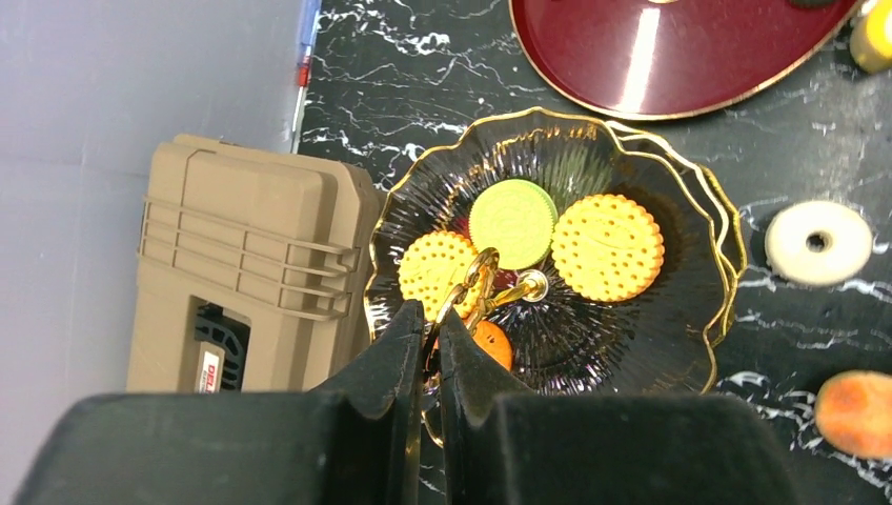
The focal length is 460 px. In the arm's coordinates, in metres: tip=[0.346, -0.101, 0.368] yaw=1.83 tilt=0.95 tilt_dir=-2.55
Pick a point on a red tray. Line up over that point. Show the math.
Red tray: at (645, 58)
Spot straight below the gripper: (504, 292)
Offset right in the image ~ 0.064 m
Offset up in the image ~ 0.207 m
Image right, in the arm's axes = (cos(yaw), sin(yaw)) = (cos(1.83), sin(1.83)) = (-0.256, 0.967)
Image up, in the arm's axes = (-sin(yaw), cos(yaw)) = (-0.967, -0.256)
Move = offset right * image right + offset up * image up = 0.064 * (-0.256, 0.967) + 0.207 * (-0.967, -0.256) = (-0.217, 0.009) m
Target = tip + move = (0.346, -0.101) + (-0.217, 0.009) = (0.129, -0.092) m
Length of the move = sqrt((-0.217)**2 + 0.009**2) = 0.217 m
Already lined up (within 0.02 m)? 0.217 >= 0.02, so no
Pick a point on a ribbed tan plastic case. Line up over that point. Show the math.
Ribbed tan plastic case: at (258, 220)
Spot straight below the gripper: (504, 292)
Offset right in the image ~ -0.219 m
Offset up in the image ~ 0.047 m
Image right, in the arm's axes = (cos(yaw), sin(yaw)) = (cos(1.83), sin(1.83)) = (-0.256, 0.967)
Image up, in the arm's axes = (-sin(yaw), cos(yaw)) = (-0.967, -0.256)
Move = offset right * image right + offset up * image up = -0.219 * (-0.256, 0.967) + 0.047 * (-0.967, -0.256) = (0.011, -0.224) m
Target = tip + move = (0.346, -0.101) + (0.011, -0.224) = (0.357, -0.325) m
Length of the move = sqrt(0.011**2 + (-0.224)**2) = 0.224 m
Already lined up (within 0.02 m)? 0.224 >= 0.02, so no
